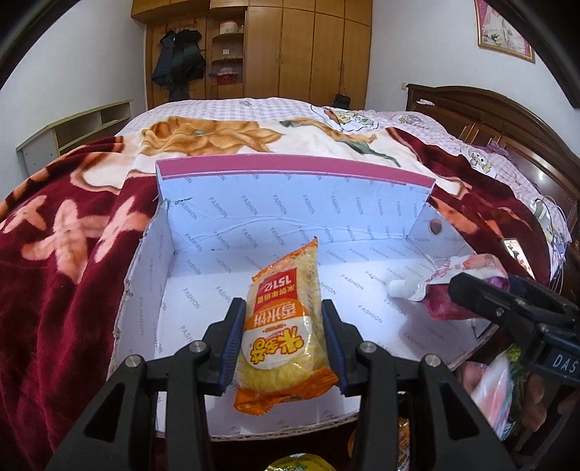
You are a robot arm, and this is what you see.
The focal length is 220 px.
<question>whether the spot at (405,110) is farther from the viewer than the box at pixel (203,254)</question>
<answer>Yes</answer>
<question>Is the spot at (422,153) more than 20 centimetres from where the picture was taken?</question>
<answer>Yes</answer>
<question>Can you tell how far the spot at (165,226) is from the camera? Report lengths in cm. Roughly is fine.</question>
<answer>17 centimetres or so.</answer>
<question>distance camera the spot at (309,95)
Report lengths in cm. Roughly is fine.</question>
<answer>Looks like 228 centimetres.</answer>
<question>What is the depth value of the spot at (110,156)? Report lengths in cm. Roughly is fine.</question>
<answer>33 centimetres.</answer>
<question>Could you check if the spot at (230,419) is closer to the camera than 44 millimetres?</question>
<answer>No</answer>
